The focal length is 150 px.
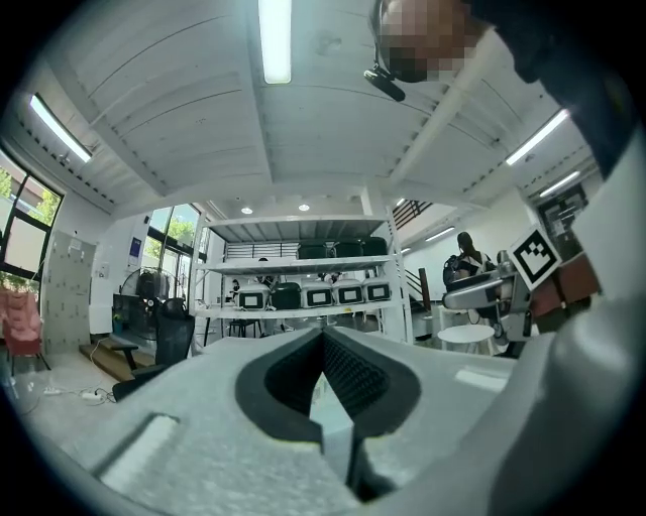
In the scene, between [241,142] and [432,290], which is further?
[432,290]

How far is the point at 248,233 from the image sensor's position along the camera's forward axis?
160.1cm

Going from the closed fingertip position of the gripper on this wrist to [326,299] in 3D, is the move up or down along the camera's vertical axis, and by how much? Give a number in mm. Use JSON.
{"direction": "down", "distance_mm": 381}

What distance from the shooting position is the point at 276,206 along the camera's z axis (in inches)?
201.57

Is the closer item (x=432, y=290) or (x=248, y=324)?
(x=248, y=324)

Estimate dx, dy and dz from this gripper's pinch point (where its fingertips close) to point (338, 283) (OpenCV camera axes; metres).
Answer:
(0.167, 0.231, 1.303)

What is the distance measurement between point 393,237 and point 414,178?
1715 mm

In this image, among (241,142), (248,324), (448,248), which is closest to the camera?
(241,142)

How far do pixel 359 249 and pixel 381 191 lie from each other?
1.314 m

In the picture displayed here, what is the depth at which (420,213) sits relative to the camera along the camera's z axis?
422.8 cm

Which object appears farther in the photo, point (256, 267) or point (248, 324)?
point (248, 324)

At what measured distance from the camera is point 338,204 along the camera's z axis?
4.751 metres

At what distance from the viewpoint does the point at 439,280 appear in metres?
4.075

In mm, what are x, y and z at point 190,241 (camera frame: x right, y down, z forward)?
(-4809, -462, 4605)

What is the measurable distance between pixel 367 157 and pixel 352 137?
0.414 m

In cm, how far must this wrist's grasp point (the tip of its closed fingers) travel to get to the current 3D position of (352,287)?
136.6

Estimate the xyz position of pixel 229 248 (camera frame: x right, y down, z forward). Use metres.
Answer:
(-1.183, -0.071, 1.813)

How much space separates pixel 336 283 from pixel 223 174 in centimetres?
217.2

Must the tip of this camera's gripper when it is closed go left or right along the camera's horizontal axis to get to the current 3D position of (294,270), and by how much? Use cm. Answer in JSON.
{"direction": "left", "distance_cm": 29.1}

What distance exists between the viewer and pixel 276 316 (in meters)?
1.130

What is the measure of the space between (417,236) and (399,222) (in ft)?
2.687

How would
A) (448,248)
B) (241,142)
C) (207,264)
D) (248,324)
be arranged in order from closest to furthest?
1. (207,264)
2. (241,142)
3. (248,324)
4. (448,248)

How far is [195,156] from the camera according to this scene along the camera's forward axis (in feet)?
4.655

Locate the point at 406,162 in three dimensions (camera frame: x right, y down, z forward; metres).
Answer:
(1.204, -1.278, 1.766)

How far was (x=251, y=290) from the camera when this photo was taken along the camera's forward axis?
130.3 centimetres

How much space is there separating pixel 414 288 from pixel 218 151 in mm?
5608

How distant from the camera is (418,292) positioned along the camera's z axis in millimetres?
4153
